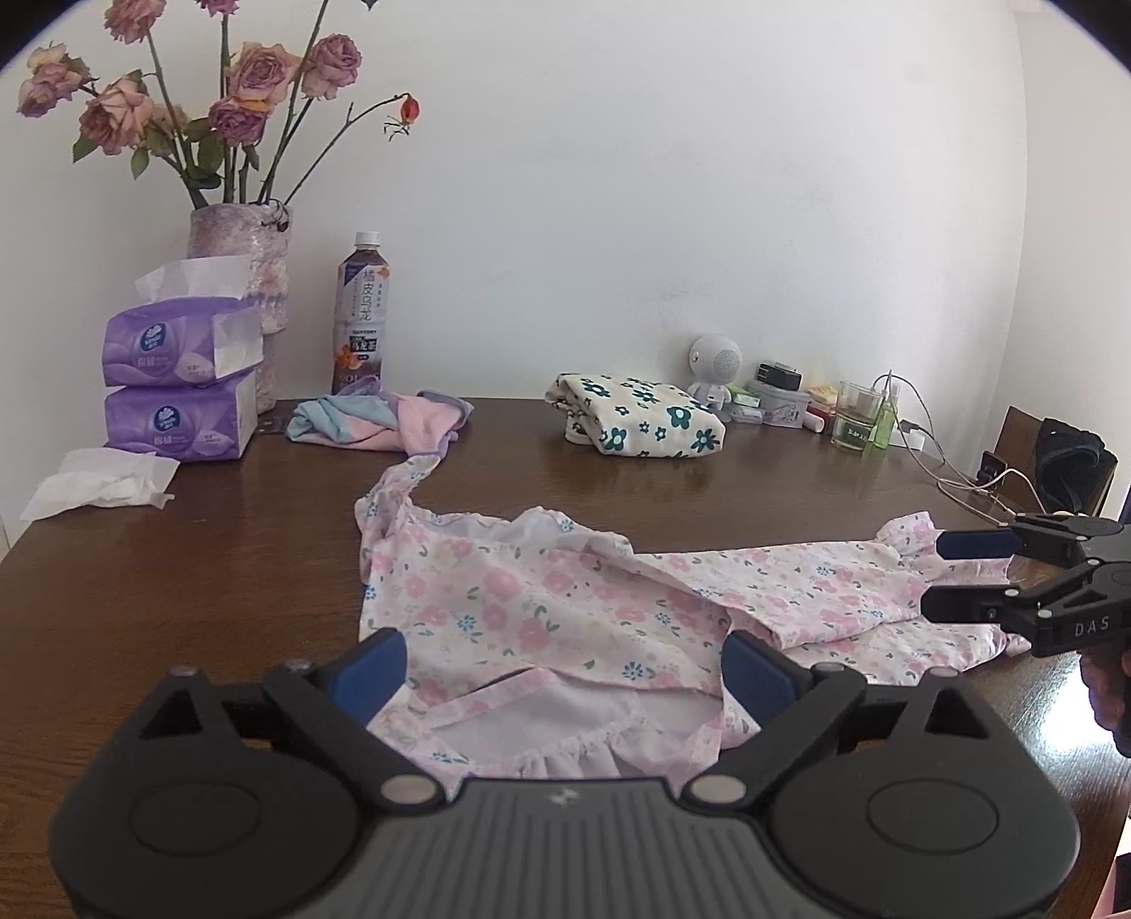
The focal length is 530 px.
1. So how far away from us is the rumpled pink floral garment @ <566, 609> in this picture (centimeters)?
~26.8 centimeters.
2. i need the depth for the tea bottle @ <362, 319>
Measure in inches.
~21.5 inches.
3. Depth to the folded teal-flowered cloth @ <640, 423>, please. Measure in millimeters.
~535 millimeters.
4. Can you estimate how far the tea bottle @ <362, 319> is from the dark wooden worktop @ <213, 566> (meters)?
~0.378 meters.
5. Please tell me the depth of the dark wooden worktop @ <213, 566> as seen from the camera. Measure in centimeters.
~26.8 centimeters.
